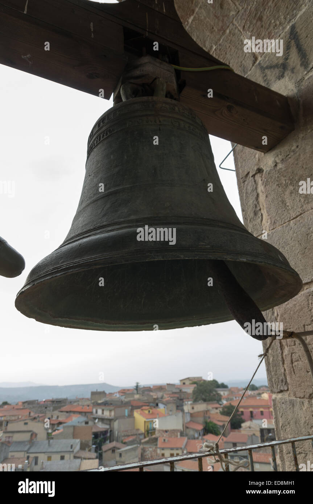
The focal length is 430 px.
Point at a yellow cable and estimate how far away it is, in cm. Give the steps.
Position in the image: (202, 69)
Endpoints: (173, 67), (234, 70)
Span in pixels = √((234 − 173)² + (70 − 67)²) = 61 px
Actual span ≈ 21.6 cm
Depth = focal length × actual span / span in pixels = 430 × 21.6 / 61 = 152.3 cm
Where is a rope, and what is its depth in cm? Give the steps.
Position in the image: (215, 445)
Endpoints: (221, 466), (273, 336)
Span in pixels = √((273 − 221)² + (466 − 336)²) = 140 px
Actual span ≈ 41.5 cm
Depth = focal length × actual span / span in pixels = 430 × 41.5 / 140 = 127.5 cm
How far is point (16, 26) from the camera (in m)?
1.31
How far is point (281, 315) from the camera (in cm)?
181.3
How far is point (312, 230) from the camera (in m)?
1.72
